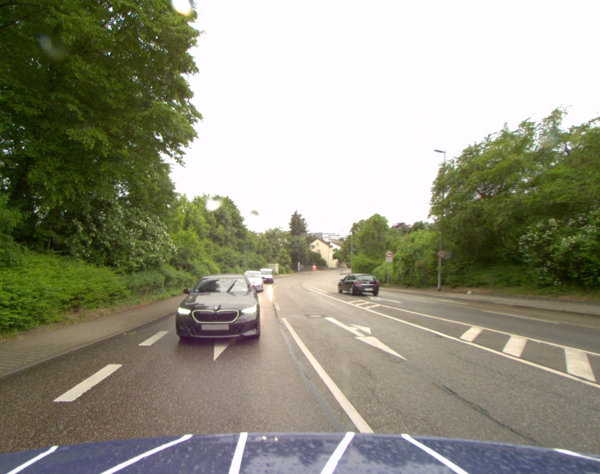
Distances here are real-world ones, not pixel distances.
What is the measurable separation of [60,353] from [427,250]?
2799 cm

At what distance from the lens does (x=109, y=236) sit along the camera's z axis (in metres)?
11.5

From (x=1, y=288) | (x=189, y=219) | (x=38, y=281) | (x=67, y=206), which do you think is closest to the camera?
(x=1, y=288)

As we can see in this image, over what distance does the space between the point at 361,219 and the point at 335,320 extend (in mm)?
67772

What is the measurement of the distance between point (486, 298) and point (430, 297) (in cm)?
323

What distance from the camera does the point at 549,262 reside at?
1785 centimetres

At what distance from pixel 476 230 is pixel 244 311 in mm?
17825

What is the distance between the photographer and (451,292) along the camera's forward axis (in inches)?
952

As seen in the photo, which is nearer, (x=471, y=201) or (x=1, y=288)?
(x=1, y=288)

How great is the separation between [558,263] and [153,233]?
1911 cm

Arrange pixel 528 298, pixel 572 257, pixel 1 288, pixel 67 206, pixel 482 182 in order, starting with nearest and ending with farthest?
pixel 1 288
pixel 67 206
pixel 572 257
pixel 528 298
pixel 482 182

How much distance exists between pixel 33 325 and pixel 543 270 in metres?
21.0

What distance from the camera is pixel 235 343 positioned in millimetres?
6129

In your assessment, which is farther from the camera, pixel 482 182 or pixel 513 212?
pixel 482 182

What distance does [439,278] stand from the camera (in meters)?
25.7

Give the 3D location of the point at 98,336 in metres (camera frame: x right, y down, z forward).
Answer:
(-5.00, 2.42, 6.80)

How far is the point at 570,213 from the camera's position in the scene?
688 inches

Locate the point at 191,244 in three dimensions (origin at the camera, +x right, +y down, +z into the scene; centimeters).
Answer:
(-870, 58, 2390)

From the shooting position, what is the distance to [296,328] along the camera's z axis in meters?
8.96

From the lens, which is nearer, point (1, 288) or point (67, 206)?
point (1, 288)

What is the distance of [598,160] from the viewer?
49.8ft

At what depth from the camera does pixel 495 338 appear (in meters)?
8.28

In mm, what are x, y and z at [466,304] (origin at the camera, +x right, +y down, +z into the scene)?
(7950, 3483, 17010)
